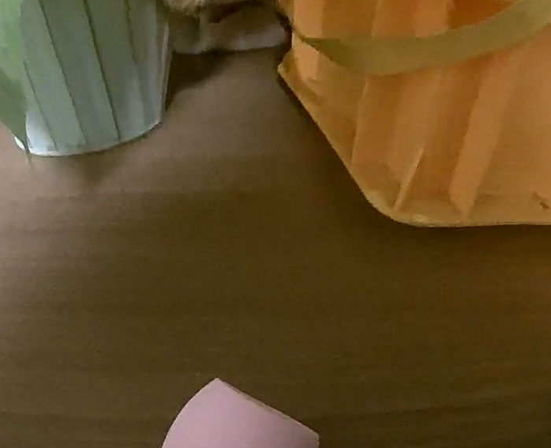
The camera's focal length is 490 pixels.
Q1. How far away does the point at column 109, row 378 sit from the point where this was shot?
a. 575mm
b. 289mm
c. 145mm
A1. c. 145mm

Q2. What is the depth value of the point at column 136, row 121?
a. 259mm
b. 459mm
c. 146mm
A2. a. 259mm

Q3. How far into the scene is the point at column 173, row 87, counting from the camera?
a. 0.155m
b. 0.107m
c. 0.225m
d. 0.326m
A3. d. 0.326m

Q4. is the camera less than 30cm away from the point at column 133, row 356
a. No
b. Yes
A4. b. Yes

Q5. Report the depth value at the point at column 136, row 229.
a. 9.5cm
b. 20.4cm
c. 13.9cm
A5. b. 20.4cm

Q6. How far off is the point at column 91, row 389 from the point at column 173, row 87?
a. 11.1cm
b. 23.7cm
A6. b. 23.7cm

